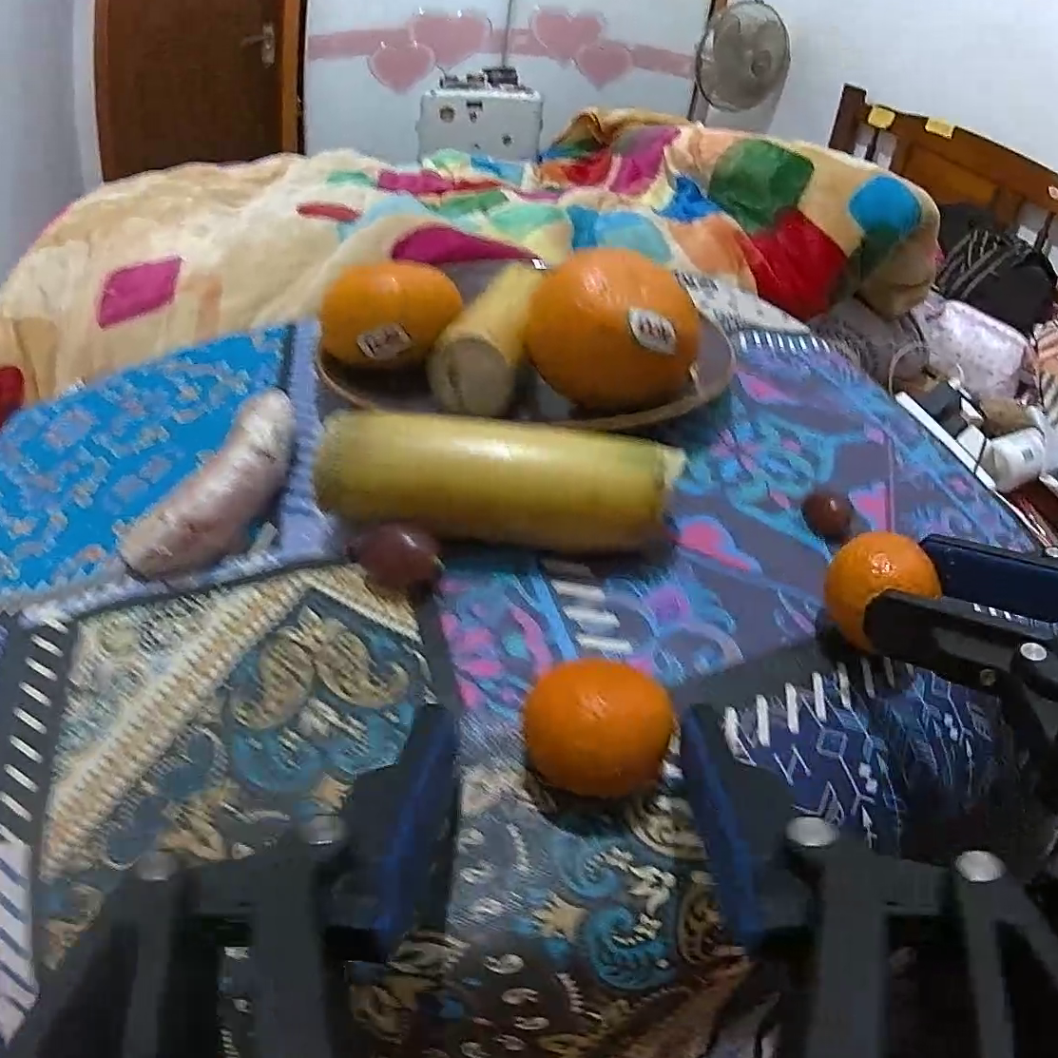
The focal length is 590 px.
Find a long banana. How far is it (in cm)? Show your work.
Position in the image: (487, 491)
Edges: (488, 542), (504, 421)
Apparent span = √((504 − 488)² + (542 − 421)²) = 122 px
Physical span ≈ 3.7 cm
Distance from the camera = focal length × physical span ÷ apparent span = 590 × 3.7 ÷ 122 = 17.9 cm
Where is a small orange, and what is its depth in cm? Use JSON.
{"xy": [598, 726], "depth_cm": 11.3}
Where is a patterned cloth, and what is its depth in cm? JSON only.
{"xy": [187, 701], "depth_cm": 13.4}
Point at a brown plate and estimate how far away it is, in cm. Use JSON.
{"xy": [691, 401], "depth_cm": 21.5}
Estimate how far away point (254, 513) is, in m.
0.181
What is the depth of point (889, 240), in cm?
55.0
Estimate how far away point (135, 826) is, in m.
0.105
